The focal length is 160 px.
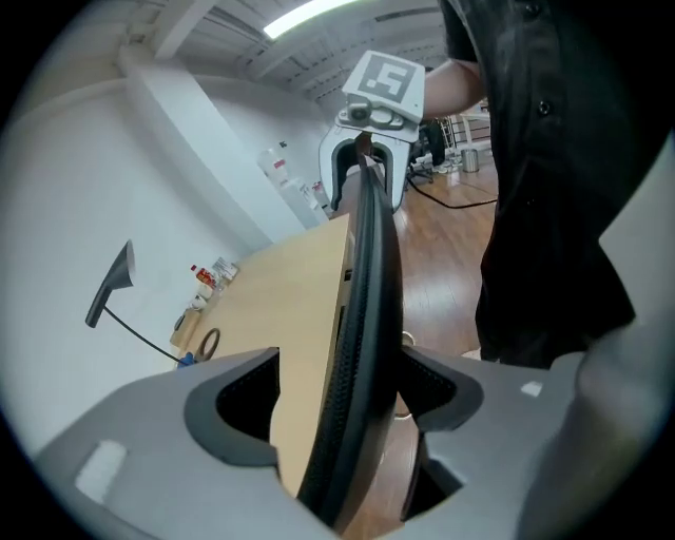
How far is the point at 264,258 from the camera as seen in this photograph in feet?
2.537

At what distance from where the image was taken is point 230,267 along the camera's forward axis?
821 mm

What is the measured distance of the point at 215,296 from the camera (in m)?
0.802

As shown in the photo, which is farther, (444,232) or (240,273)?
(444,232)

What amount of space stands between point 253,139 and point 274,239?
1518 millimetres

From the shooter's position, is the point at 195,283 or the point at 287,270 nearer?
the point at 287,270

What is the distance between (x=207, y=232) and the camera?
991mm

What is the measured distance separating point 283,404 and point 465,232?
162.2cm

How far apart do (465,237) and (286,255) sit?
1394 millimetres

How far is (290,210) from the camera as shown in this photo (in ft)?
5.406

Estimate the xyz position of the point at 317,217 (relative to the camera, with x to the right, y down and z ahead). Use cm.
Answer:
(-25.2, -66.1, 201.2)

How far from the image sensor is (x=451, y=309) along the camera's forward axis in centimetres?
86.0

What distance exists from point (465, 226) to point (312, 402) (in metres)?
1.653

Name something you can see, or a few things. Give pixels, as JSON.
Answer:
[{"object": "backrest", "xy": [365, 316]}]

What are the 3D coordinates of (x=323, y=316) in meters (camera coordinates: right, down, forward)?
(-0.033, 0.115, 0.361)

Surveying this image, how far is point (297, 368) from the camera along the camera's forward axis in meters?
0.299

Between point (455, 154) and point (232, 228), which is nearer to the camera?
point (232, 228)

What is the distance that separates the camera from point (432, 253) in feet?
3.911
